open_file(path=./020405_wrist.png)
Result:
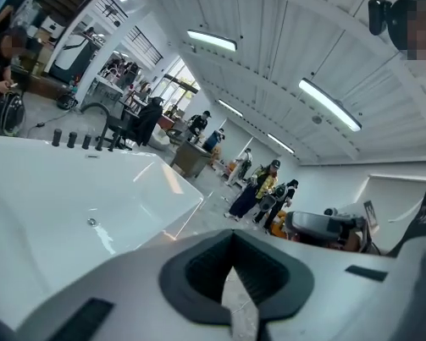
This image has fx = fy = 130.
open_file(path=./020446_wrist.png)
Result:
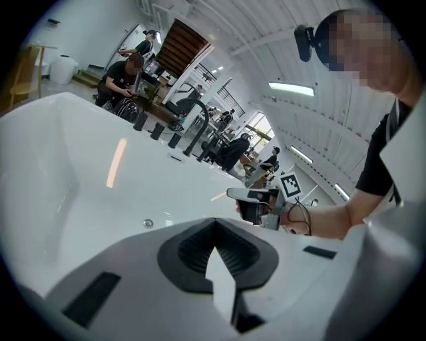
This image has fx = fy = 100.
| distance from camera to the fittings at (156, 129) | 44 cm |
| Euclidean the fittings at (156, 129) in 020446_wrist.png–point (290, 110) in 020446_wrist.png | 334 cm |
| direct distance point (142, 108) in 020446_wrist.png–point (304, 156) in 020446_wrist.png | 562 cm |
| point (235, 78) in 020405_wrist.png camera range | 308 cm |
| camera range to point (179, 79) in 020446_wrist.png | 217 cm |
